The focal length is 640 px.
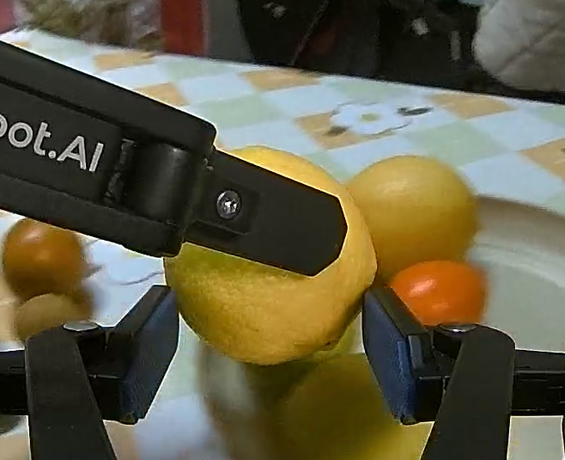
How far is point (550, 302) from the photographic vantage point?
265 millimetres

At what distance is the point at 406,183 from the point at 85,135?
0.634 feet

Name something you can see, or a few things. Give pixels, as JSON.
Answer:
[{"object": "small brownish fruit", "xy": [51, 309]}]

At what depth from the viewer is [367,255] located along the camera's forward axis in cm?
15.8

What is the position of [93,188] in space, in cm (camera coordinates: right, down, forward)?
(-2.7, -0.6, 8.9)

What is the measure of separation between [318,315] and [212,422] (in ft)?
0.309

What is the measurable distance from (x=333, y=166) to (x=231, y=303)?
251mm

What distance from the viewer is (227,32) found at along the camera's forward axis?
62.39 inches

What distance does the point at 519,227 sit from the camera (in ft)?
0.960

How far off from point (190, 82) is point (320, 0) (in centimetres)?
83.6

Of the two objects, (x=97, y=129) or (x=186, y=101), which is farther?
(x=186, y=101)

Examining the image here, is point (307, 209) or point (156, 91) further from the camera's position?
point (156, 91)

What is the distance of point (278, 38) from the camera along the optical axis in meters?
1.423

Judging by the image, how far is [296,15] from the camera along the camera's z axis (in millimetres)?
1339

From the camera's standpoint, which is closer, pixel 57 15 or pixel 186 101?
pixel 186 101

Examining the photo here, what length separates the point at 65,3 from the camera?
1.028m

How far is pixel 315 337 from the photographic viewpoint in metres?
0.154

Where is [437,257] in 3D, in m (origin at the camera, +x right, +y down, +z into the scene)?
(0.063, 0.012, 0.259)
